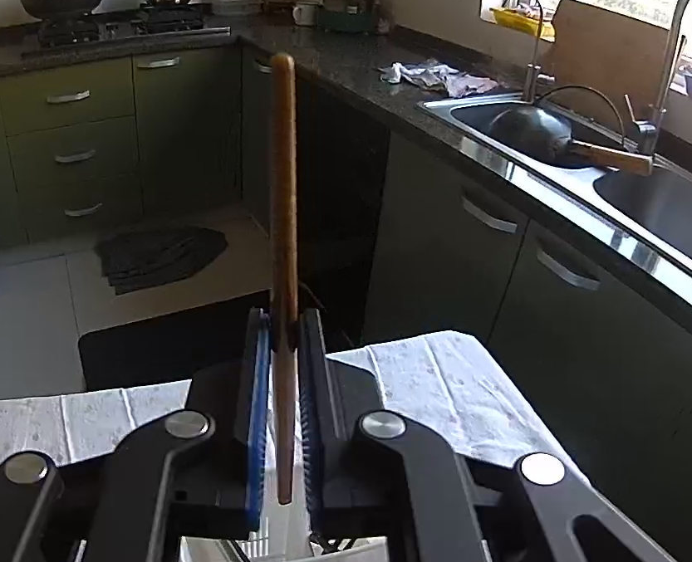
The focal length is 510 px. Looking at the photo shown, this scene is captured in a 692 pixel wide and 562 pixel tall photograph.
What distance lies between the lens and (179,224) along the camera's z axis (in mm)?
2032

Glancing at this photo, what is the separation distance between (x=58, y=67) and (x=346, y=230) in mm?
1071

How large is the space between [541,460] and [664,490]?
2.723ft

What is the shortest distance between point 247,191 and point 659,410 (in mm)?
1708

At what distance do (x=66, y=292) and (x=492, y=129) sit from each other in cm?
149.3

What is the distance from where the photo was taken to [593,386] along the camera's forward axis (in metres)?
0.769

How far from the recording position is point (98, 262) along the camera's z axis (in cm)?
180.7

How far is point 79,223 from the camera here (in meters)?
1.748

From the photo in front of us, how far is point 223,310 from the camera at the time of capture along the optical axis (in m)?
1.676

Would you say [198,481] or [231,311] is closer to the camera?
[198,481]

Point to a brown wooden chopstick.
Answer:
(283, 239)

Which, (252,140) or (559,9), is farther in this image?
(252,140)

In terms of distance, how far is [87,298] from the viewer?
5.380 ft

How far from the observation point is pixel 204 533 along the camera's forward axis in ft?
0.234

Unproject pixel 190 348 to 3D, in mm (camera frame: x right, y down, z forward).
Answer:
(-471, 216, 1522)

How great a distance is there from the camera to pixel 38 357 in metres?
1.389

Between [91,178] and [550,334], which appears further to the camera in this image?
[91,178]

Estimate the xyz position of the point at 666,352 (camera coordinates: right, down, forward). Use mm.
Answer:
(462, 119, 629)
